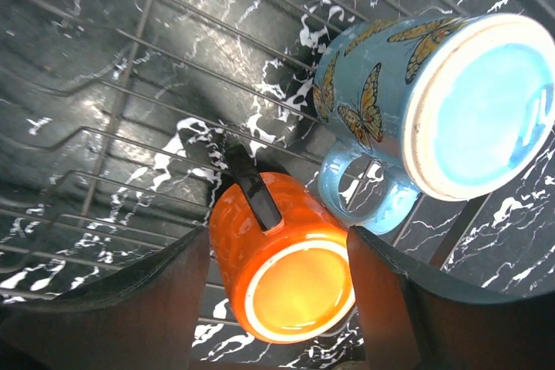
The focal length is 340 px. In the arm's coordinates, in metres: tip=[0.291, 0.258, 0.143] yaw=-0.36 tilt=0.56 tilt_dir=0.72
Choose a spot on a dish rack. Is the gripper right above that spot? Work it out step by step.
Dish rack: pixel (0, 256)
Going straight down, the gripper lands at: (249, 197)
Offset right in the image ≈ -0.170 m
Offset up in the image ≈ -0.065 m
Image right, in the arm's axes = (cos(yaw), sin(yaw)) = (cos(-0.36), sin(-0.36)) = (0.936, -0.352)
Image up, in the arm's axes = (-sin(yaw), cos(yaw)) = (0.352, 0.936)
Move = offset right · image right + offset up · image up = -0.170 · (0.936, -0.352) + (-0.065) · (0.352, 0.936) = (-0.182, -0.001) m
New position = tip + move = (0.291, 0.258) + (-0.182, -0.001) = (0.109, 0.257) m
Length of the move = √((-0.182)² + (-0.001)²) = 0.182 m
Lined up (within 0.02 m)? 0.182 ≥ 0.02, so no
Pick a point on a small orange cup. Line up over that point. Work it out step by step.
Small orange cup: pixel (277, 234)
Going straight down, the gripper lands at: (249, 197)
Offset right in the image ≈ 0.011 m
Offset up in the image ≈ -0.018 m
Image right, in the arm's axes = (cos(yaw), sin(yaw)) = (cos(-0.36), sin(-0.36)) = (0.936, -0.352)
Image up, in the arm's axes = (-sin(yaw), cos(yaw)) = (0.352, 0.936)
Move = offset right · image right + offset up · image up = 0.011 · (0.936, -0.352) + (-0.018) · (0.352, 0.936) = (0.004, -0.021) m
New position = tip + move = (0.291, 0.258) + (0.004, -0.021) = (0.295, 0.237) m
Length of the move = √(0.004² + (-0.021)²) = 0.021 m
Lined up before the move (within 0.02 m)? 0.021 ≥ 0.02, so no
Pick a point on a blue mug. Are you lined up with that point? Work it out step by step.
Blue mug: pixel (438, 88)
Going straight down, the gripper lands at: (249, 197)
Offset right in the image ≈ 0.067 m
Offset up in the image ≈ 0.060 m
Image right, in the arm's axes = (cos(yaw), sin(yaw)) = (cos(-0.36), sin(-0.36)) = (0.936, -0.352)
Image up, in the arm's axes = (-sin(yaw), cos(yaw)) = (0.352, 0.936)
Move = offset right · image right + offset up · image up = 0.067 · (0.936, -0.352) + 0.060 · (0.352, 0.936) = (0.084, 0.033) m
New position = tip + move = (0.291, 0.258) + (0.084, 0.033) = (0.375, 0.291) m
Length of the move = √(0.084² + 0.033²) = 0.090 m
Lined up (within 0.02 m)? 0.090 ≥ 0.02, so no
